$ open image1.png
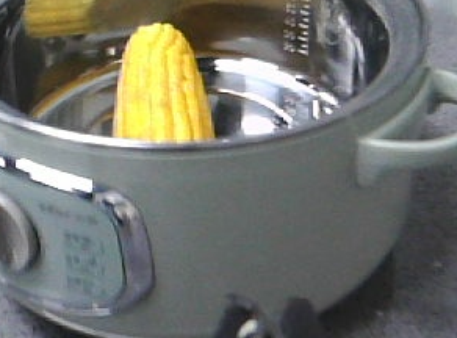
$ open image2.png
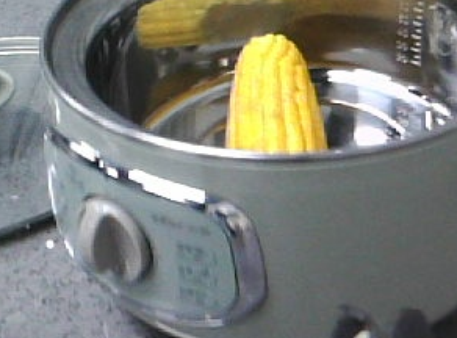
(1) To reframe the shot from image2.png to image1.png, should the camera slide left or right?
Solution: right
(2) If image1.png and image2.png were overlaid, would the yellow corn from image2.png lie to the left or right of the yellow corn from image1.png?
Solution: right
